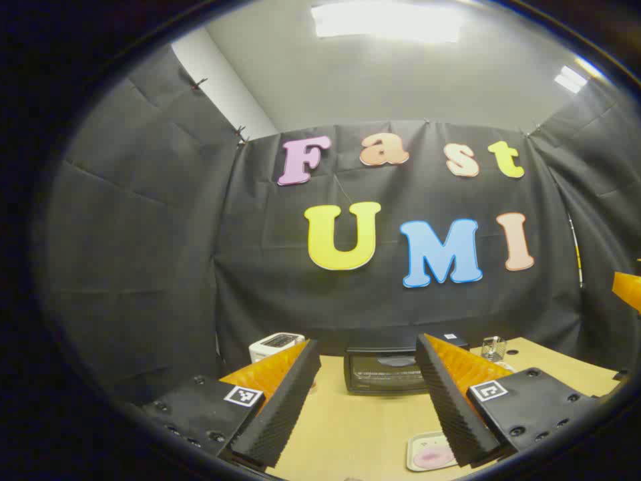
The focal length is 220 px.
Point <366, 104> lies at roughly 2228 millimetres from the camera.
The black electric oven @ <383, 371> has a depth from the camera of 481 millimetres.
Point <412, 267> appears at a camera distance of 838 millimetres.
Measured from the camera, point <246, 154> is 1331 millimetres away.
